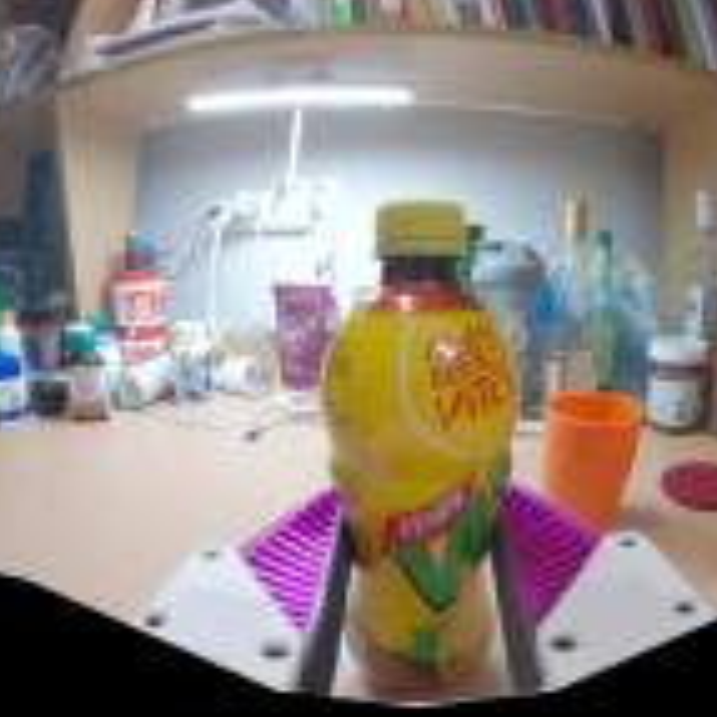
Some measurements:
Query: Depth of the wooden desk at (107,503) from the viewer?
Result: The wooden desk at (107,503) sits about 31.6 cm away.
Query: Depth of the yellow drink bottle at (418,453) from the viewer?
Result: The yellow drink bottle at (418,453) sits about 10.0 cm away.
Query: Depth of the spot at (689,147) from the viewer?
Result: The spot at (689,147) sits about 50.1 cm away.
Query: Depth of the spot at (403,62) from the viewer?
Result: The spot at (403,62) sits about 45.3 cm away.
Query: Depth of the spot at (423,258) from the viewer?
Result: The spot at (423,258) sits about 11.0 cm away.
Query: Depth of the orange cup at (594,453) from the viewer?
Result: The orange cup at (594,453) sits about 25.3 cm away.
